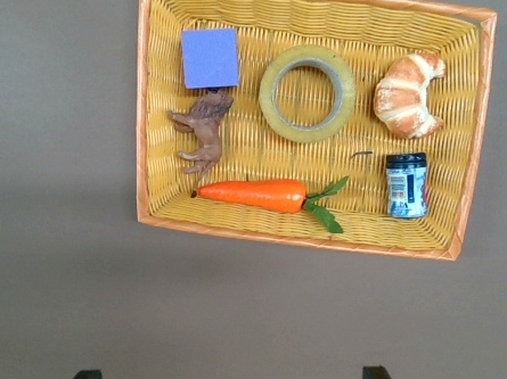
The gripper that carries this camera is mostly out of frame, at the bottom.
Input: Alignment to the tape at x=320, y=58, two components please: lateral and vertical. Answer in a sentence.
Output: To point right at the tape at x=320, y=58, I need to shift 7.9 cm right and 19.7 cm up.
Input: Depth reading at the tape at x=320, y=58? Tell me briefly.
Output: The depth of the tape at x=320, y=58 is 50.0 cm.
